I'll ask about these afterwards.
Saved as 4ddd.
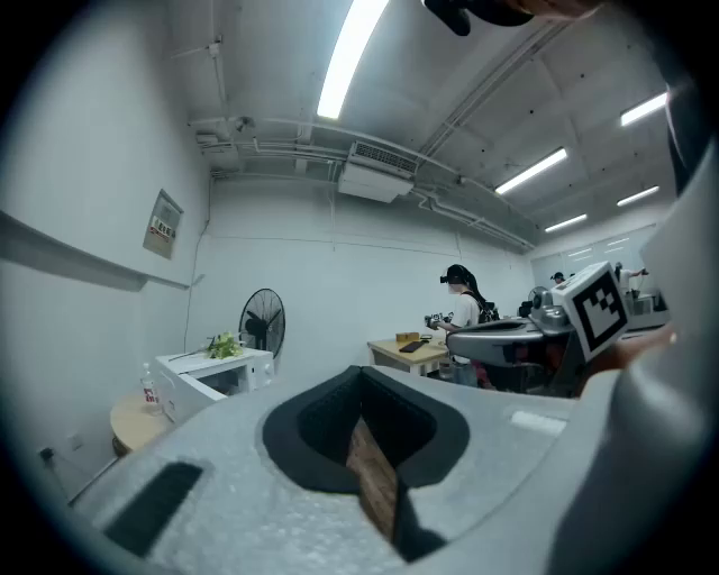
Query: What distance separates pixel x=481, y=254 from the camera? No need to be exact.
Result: About 3.6 metres.
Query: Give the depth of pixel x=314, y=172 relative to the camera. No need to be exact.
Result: About 2.3 metres.
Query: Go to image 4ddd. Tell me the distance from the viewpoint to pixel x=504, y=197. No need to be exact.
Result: About 2.4 metres.
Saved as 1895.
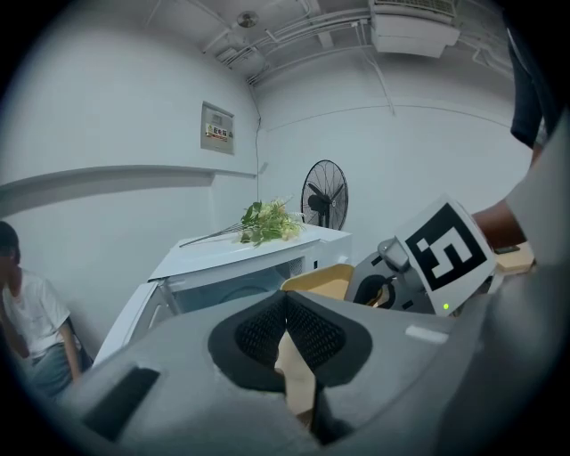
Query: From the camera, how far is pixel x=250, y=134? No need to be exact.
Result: About 1.6 metres.
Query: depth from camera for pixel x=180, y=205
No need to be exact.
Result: About 1.1 metres.
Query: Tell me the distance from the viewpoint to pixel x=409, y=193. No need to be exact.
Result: About 1.1 metres.
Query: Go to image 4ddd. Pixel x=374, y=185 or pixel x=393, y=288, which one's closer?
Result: Pixel x=374, y=185.
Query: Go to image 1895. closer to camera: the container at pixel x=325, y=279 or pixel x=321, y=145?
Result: The container at pixel x=325, y=279.
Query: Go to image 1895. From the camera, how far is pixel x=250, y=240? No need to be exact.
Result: About 0.3 metres.
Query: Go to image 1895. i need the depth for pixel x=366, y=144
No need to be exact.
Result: About 1.2 metres.
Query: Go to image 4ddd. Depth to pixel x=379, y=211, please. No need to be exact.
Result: About 2.7 metres.
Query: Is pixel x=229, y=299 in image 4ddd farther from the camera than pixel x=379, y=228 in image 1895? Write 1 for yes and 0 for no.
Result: 1
